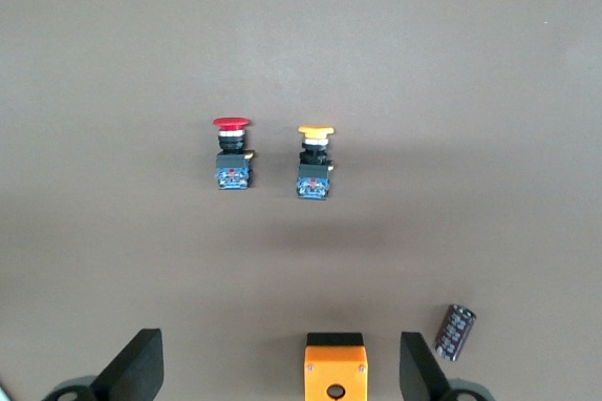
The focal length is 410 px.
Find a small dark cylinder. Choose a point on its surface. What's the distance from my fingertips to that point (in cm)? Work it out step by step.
Where the fingertips would meet: pixel (285, 342), depth ≈ 16.4 cm
Small dark cylinder: pixel (455, 330), depth ≈ 48.6 cm
Ahead = object depth − fingertip depth = 48.6 − 16.4 = 32.2 cm
Right of the fingertips ≈ 18.4 cm
Down from the fingertips ≈ 10.3 cm
Straight-line distance = √(ahead² + right² + down²) = √(32.2² + 18.4² + 10.3²) = 38.5 cm
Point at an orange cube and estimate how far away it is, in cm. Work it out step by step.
Pixel: (336, 377)
Opposite edges: (303, 377), (368, 377)
Apparent size = 368 − 303 = 65 px
Real size ≈ 7.4 cm
Depth = focal length × real size ÷ apparent size = 410 × 7.4 ÷ 65 = 46.7 cm
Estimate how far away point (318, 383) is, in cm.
46.5
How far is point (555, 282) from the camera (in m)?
0.494
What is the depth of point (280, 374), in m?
0.535
